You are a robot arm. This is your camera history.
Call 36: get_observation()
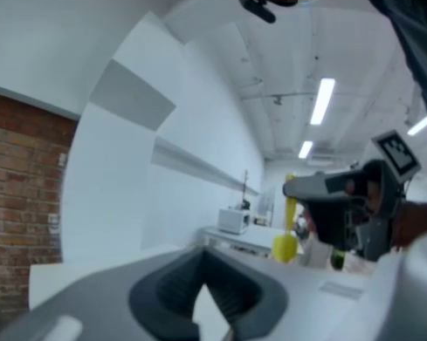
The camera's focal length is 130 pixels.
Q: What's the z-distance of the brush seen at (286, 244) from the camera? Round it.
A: roughly 6 inches
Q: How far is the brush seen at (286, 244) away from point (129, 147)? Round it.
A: roughly 27 inches
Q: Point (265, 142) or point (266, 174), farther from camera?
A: point (266, 174)
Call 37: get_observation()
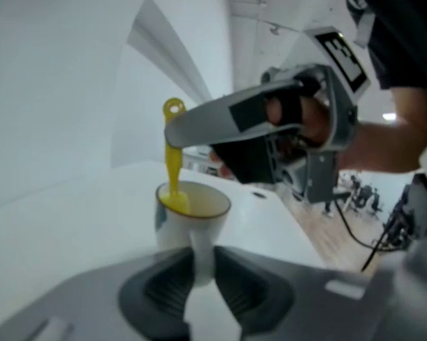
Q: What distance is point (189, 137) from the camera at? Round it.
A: roughly 4 inches
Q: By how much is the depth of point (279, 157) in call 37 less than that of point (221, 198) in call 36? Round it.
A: 70 inches
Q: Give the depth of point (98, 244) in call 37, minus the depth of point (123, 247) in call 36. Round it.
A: -15 inches
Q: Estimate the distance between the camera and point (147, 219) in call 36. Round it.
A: roughly 33 inches
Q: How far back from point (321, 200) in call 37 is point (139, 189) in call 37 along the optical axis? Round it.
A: roughly 7 inches
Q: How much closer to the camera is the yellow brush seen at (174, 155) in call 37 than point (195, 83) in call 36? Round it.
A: 38 inches
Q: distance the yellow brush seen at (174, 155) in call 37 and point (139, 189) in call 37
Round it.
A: roughly 9 inches
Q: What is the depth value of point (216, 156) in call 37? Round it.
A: roughly 5 inches
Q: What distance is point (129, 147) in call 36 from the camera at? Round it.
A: roughly 22 inches
